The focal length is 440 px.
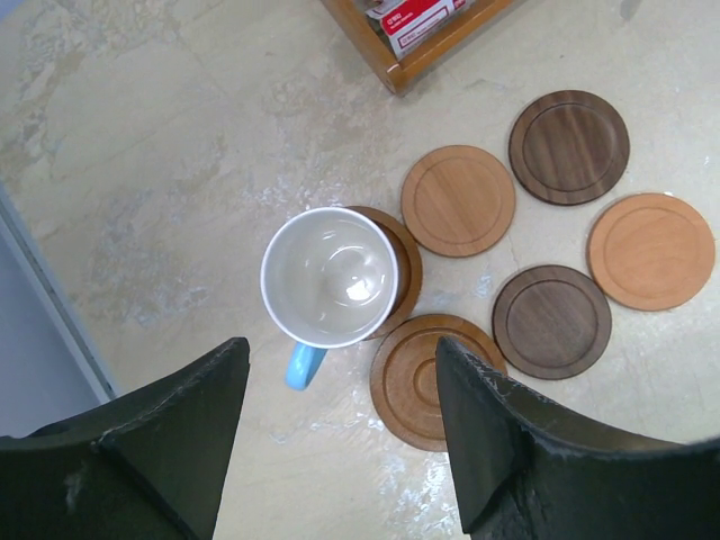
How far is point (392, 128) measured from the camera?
36.3cm

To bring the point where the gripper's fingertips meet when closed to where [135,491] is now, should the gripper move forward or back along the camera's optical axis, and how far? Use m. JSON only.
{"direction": "back", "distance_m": 0.075}

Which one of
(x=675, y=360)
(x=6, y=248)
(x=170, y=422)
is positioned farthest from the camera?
(x=6, y=248)

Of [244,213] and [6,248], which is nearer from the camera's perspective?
[244,213]

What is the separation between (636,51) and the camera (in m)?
0.337

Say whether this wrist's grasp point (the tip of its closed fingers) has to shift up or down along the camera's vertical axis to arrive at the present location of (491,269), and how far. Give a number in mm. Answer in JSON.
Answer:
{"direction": "up", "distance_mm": 28}

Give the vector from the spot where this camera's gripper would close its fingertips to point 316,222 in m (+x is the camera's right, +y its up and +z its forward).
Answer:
(-0.022, 0.057, 0.121)

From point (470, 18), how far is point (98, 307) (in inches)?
15.84

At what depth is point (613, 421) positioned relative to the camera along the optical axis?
34.0cm

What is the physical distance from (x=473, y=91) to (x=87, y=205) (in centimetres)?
35.9

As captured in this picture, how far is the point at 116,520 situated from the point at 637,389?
1.219 feet

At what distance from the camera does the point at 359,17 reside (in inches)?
12.78

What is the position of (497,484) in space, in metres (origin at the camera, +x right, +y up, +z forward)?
(0.025, -0.040, 0.083)

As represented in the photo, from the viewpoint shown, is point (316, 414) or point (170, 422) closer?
point (170, 422)

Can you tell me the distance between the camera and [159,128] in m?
0.392

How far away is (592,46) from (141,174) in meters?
0.396

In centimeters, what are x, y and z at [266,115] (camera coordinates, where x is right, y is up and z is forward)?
(-8.6, 13.7, 37.8)

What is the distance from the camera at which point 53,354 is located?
16.63 inches

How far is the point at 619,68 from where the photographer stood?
33.8 centimetres

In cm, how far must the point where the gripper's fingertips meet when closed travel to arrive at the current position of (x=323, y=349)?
14.0

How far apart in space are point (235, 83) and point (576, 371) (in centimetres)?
37.2

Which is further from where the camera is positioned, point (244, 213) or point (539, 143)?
point (244, 213)

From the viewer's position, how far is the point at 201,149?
38.6 centimetres

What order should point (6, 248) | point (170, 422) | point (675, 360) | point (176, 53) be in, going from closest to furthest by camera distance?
point (170, 422)
point (675, 360)
point (176, 53)
point (6, 248)

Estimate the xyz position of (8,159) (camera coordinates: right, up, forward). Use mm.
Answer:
(-341, 110, 414)

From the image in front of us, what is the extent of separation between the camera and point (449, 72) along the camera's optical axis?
14.03 inches

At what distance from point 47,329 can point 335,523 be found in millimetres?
336
